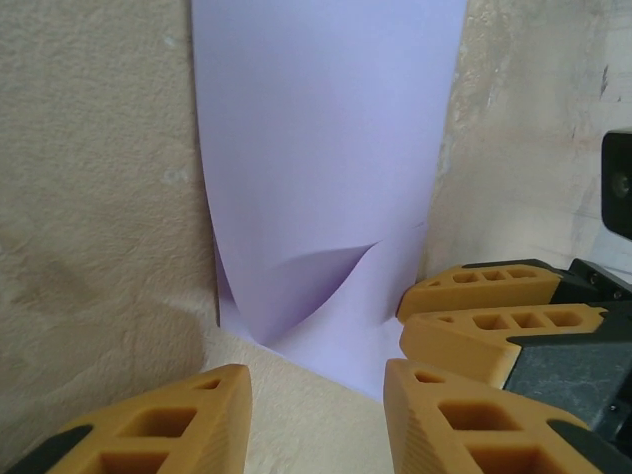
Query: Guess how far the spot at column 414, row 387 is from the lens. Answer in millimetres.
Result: 76 mm
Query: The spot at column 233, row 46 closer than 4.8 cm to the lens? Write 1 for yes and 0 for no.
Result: 0
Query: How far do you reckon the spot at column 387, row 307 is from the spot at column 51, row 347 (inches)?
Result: 4.6 in
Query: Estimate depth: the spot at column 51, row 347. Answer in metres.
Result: 0.069 m
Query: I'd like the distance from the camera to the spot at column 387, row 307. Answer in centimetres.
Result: 15.8 cm
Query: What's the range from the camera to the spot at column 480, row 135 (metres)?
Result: 0.179 m
